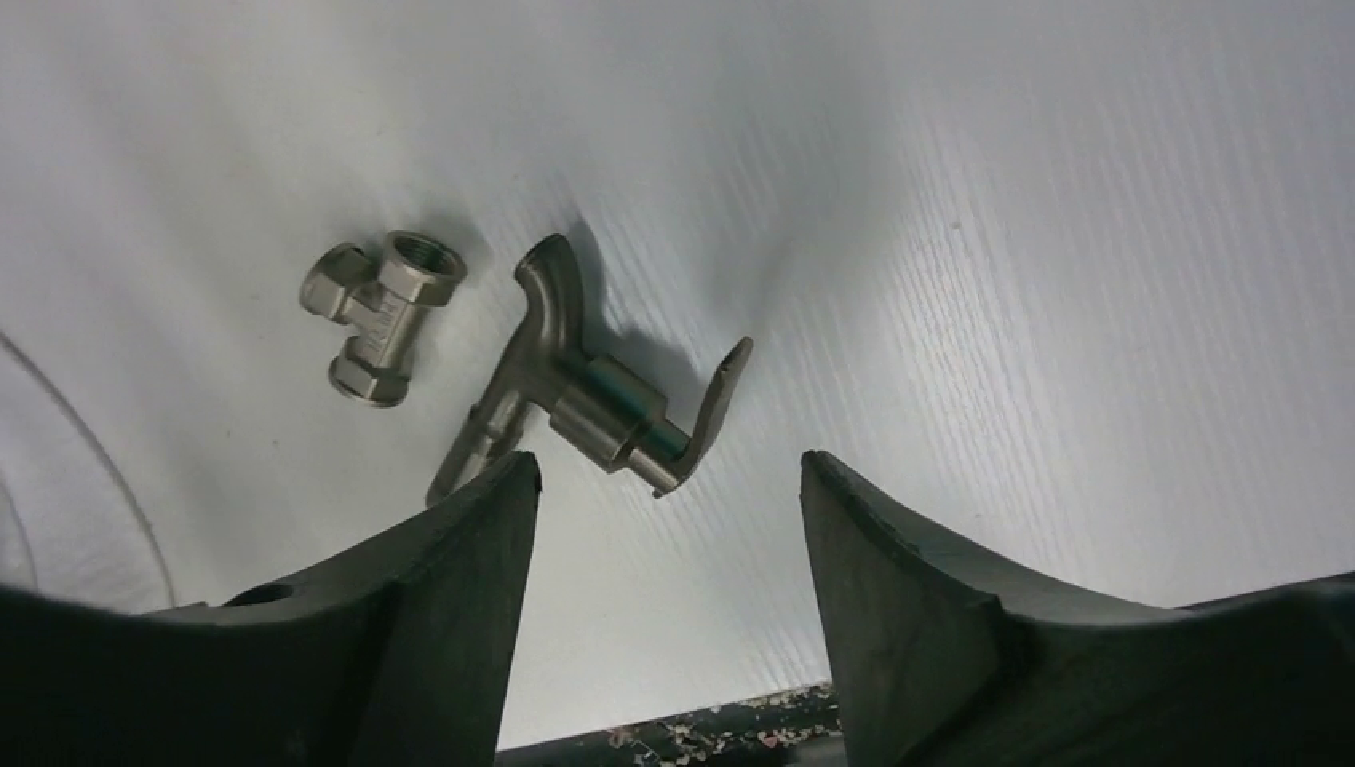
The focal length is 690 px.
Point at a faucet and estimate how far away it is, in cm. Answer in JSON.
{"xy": [604, 406], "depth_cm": 20.2}
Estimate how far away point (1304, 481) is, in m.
0.197
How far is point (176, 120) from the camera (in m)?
0.227
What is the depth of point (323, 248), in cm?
23.2
